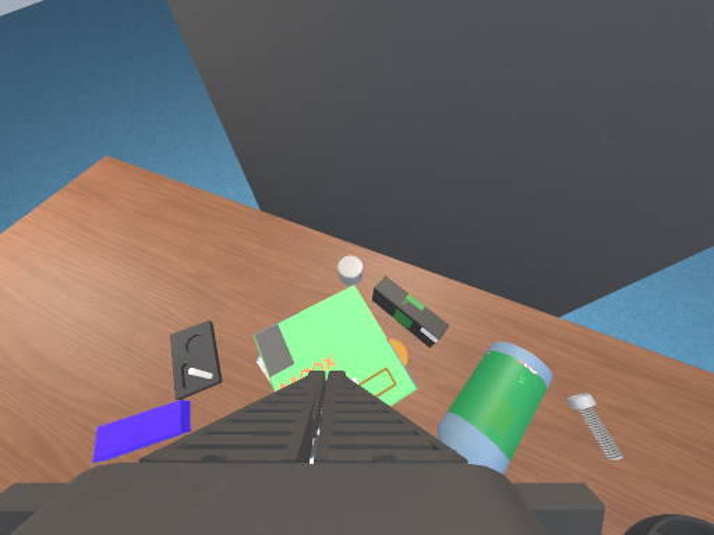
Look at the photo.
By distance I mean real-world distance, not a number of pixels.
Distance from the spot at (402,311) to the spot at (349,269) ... 0.096 m
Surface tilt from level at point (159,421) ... 0°
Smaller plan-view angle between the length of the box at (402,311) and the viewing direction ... 50°
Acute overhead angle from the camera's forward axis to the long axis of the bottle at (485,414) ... 41°
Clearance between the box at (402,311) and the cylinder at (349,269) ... 0.032 m
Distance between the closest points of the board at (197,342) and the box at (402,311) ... 0.215 m
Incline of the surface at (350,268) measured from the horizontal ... 1°
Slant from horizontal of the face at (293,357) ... 0°
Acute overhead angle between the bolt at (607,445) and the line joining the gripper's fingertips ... 75°
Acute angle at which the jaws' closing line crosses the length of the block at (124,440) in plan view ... 18°
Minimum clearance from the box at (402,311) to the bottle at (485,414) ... 0.052 m
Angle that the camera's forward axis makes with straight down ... 29°
